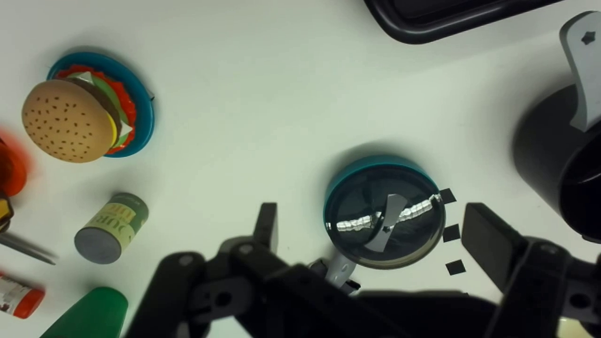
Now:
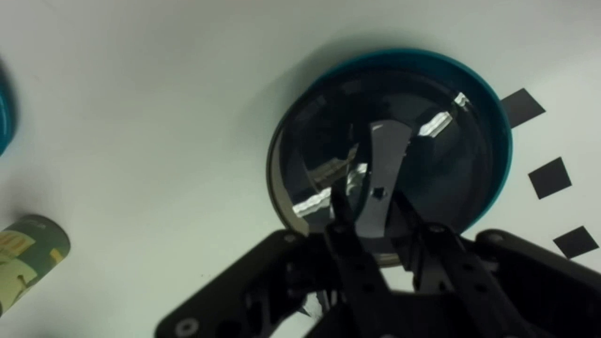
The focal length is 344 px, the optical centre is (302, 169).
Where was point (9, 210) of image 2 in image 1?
[111, 188]
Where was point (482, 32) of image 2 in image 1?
[435, 158]
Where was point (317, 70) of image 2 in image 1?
[350, 154]
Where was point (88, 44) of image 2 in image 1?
[221, 107]
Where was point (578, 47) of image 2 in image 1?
[475, 175]
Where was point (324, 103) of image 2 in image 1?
[355, 179]
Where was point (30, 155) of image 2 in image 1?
[148, 157]
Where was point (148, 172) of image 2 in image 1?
[227, 184]
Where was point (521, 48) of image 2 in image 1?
[451, 169]
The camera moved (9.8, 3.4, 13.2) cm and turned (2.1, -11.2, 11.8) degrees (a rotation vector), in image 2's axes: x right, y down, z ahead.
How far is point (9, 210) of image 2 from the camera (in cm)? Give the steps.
In image 1: (111, 188)
Lens distortion: small
With the camera's turn undone = (111, 188) rotated by (-2.1, 11.2, -11.8) degrees = (199, 228)
Parallax in x = 199 - 9 = 190 px
Pixels from centre = 199 - 302 = -103 px
Depth = (focal length × move right - pixels from centre × move ahead) / parallax = (344 × 9.8 - (-103) × 13.2) / 190 = (3371.2 - (-1359.6)) / 190 = 4730.8 / 190 = 24.9 cm
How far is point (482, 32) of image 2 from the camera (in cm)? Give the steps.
In image 1: (435, 158)
Lens distortion: small
With the camera's turn undone = (435, 158) rotated by (-2.1, 11.2, -11.8) degrees = (514, 133)
Parallax in y = 133 - 32 = 101 px
Pixels from centre = 133 - 169 = -36 px
Depth = (focal length × move down - pixels from centre × move ahead) / parallax = (344 × 3.4 - (-36) × 13.2) / 101 = (1169.6 - (-475.2)) / 101 = 1644.8 / 101 = 16.3 cm
